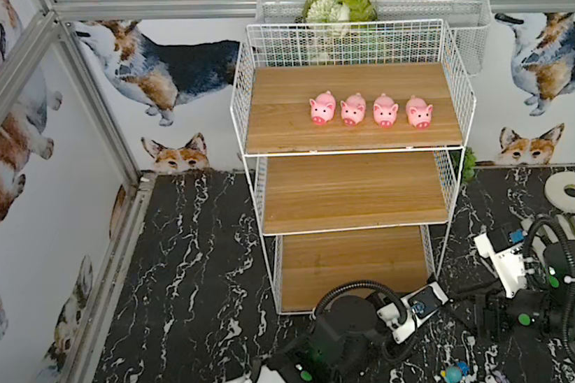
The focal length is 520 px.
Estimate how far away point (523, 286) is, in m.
0.703
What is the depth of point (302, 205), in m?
0.847
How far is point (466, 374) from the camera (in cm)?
91.7
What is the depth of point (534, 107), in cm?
116.0
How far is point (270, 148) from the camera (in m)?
0.691
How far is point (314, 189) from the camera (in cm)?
87.0
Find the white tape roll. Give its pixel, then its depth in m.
(567, 190), 1.194 m
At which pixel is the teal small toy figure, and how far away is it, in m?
(452, 375), 0.898 m
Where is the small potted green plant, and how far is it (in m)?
(471, 156), 1.059 m
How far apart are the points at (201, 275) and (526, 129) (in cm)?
78.4
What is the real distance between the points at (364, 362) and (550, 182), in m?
0.742
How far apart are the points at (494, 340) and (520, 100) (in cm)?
65.4
